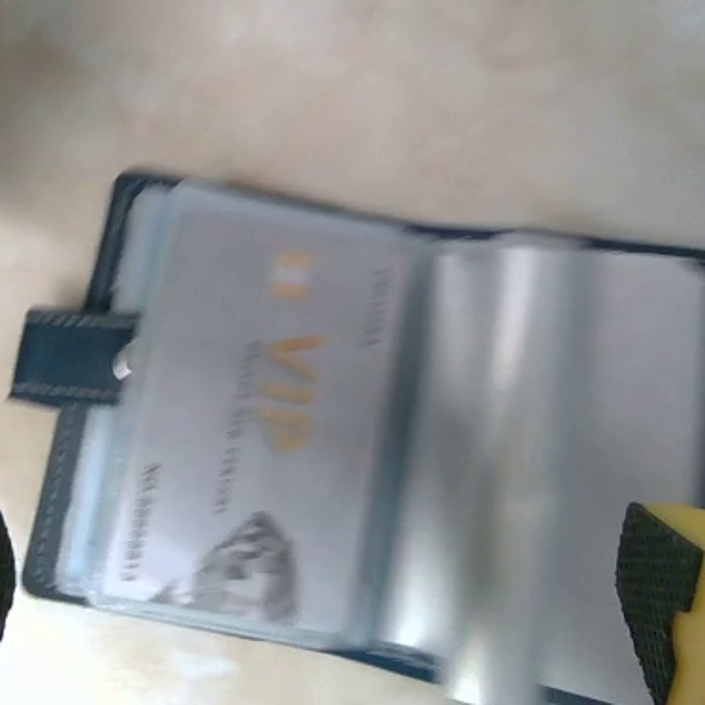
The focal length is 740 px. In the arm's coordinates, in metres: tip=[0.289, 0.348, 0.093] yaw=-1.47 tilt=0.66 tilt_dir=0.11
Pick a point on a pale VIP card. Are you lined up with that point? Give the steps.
Pale VIP card: pixel (257, 443)
Where the gripper would land if lowered straight down: (317, 487)
Error right in the picture ≈ -0.014 m
Error up in the picture ≈ 0.010 m
Picture right, in the arm's axes = (cos(yaw), sin(yaw)) = (cos(-1.47), sin(-1.47)) = (0.101, -0.995)
Picture up, in the arm's axes = (-sin(yaw), cos(yaw)) = (0.995, 0.101)
Move = error right × picture right + error up × picture up = -0.014 × (0.101, -0.995) + 0.010 × (0.995, 0.101) = (0.009, 0.015) m
Target = tip + move = (0.289, 0.348) + (0.009, 0.015) = (0.298, 0.363) m
Distance to move = √(0.009² + 0.015²) = 0.017 m
Lined up (within 0.02 m)? 0.017 < 0.02, so yes
